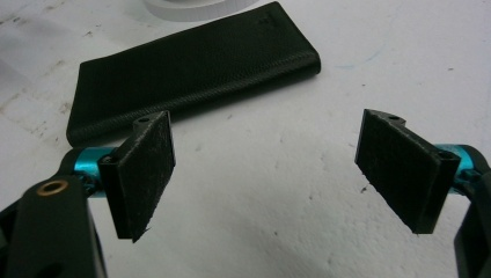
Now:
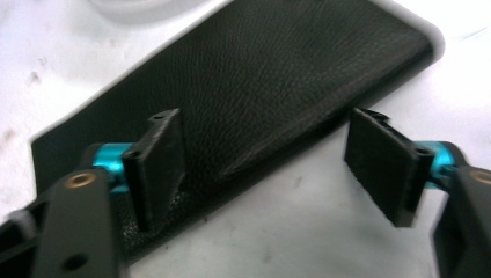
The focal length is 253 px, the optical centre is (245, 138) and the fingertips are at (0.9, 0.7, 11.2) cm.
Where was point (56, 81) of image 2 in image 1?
[103, 39]
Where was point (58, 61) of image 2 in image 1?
[108, 29]
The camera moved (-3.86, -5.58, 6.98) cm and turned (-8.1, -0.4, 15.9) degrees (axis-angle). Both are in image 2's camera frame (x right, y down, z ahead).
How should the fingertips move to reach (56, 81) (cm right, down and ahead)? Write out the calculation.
In image 1: (103, 39)
Lens distortion: small
Without the rotation = (103, 39) rotated by (8.1, 0.4, -15.9) degrees = (70, 42)
Parallax in y = 42 − 81 = -39 px
Pixels from centre = 42 − 138 = -96 px
Depth = (focal length × move down − pixels from centre × move ahead) ÷ parallax = (253 × (-5.58) − (-96) × 6.98) ÷ (-39) = (-1411.74 − (-670.08)) ÷ (-39) = -741.66 ÷ (-39) = 19.0 cm
Right of the camera ≈ -14.4 cm
Down from the camera ≈ -4.3 cm
Offset = (right, down, depth) − fingertips = (-14.4, -4.3, 19.0) − (0.9, 0.7, 11.2) = (-15.3, -5.0, 7.8) cm
If I closed now, would that point be between the fingertips? no
